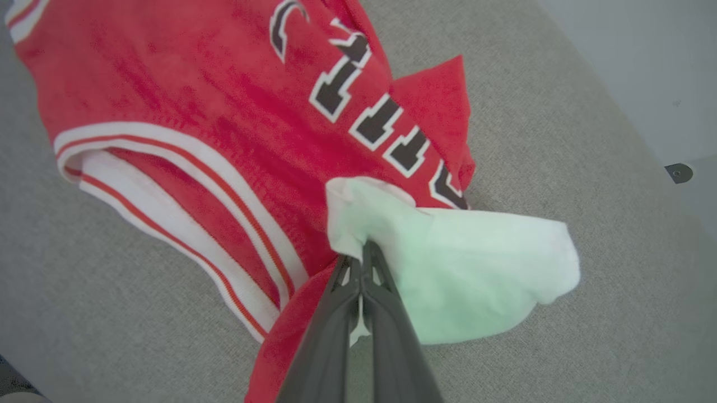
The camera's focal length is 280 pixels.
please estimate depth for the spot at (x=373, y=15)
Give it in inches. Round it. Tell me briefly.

Relative to the camera, the spot at (x=373, y=15) sits at a depth of 7 inches.

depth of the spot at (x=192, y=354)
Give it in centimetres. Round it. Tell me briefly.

The distance from the camera to the spot at (x=192, y=354) is 15 centimetres.

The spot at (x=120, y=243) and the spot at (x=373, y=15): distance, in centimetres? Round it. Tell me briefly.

The 3D distance between the spot at (x=120, y=243) and the spot at (x=373, y=15) comes to 21 centimetres.

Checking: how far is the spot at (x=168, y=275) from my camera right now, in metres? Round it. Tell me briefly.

Seen from the camera, the spot at (x=168, y=275) lies at a depth of 0.15 metres.

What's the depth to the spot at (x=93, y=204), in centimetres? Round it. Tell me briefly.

In this image, the depth of the spot at (x=93, y=204) is roughly 14 centimetres.

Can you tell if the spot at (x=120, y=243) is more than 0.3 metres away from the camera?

no

